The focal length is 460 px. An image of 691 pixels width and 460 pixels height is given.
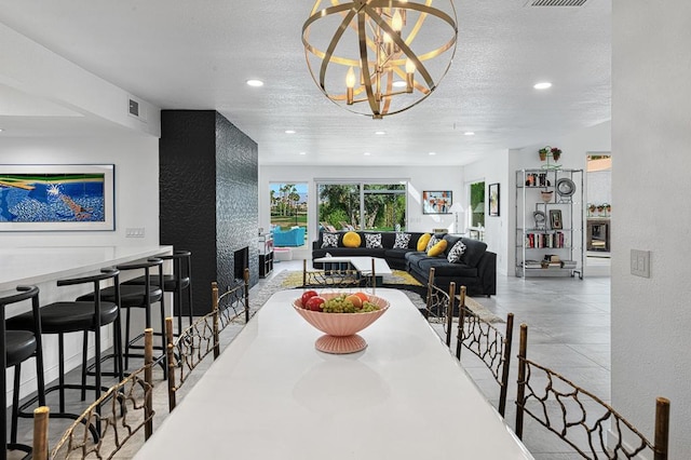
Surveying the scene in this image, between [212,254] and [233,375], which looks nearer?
[233,375]

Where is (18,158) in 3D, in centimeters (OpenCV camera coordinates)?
(-400, -88, 568)

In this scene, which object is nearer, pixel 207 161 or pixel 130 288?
pixel 130 288

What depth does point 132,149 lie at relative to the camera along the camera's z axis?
17.7ft

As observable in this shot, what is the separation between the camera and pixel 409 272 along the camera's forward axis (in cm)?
859

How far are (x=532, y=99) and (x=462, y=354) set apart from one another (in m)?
2.89

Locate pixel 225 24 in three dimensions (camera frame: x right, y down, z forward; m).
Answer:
(-0.77, -1.31, 2.96)

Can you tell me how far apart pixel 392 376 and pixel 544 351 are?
3.16 meters

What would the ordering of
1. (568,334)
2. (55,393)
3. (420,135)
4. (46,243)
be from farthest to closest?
(420,135), (46,243), (568,334), (55,393)

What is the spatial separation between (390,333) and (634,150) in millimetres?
1414

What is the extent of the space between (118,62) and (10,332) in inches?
92.5

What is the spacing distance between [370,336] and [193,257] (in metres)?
3.95

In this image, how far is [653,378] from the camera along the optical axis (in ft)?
6.61

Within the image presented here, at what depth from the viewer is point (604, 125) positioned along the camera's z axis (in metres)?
8.56

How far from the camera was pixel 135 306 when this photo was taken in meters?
3.32

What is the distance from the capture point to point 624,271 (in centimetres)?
222

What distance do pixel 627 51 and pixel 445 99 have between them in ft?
9.37

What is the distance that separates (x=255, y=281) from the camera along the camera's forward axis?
7.47 metres

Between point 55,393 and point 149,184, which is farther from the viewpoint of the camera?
point 149,184

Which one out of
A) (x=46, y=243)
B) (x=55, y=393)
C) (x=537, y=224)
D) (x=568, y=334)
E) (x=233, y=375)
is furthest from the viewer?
(x=537, y=224)

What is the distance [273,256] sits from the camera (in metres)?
10.7

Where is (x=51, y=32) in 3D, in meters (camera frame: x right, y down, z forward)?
(-1.95, -1.31, 3.08)

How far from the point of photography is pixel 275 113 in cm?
556
